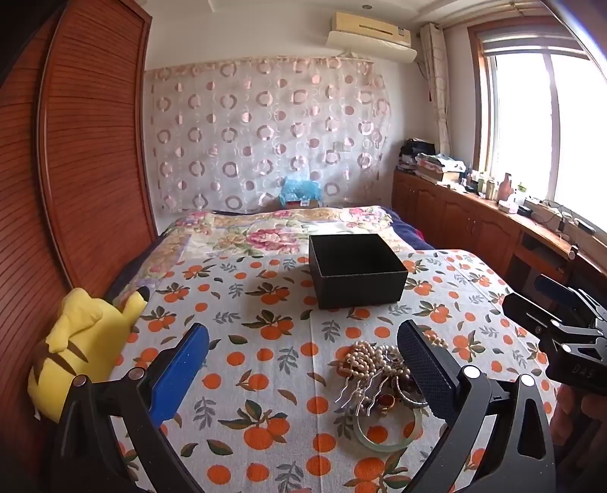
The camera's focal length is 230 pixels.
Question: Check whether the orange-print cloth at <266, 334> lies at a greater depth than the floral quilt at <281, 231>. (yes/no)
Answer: no

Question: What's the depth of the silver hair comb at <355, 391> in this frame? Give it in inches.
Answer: 7.7in

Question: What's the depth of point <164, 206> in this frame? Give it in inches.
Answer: 76.7in

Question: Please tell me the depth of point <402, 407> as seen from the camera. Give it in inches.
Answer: 7.3in

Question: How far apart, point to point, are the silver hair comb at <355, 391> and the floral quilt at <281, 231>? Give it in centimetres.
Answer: 113.3cm

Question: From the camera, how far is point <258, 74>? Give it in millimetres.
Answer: 1544mm

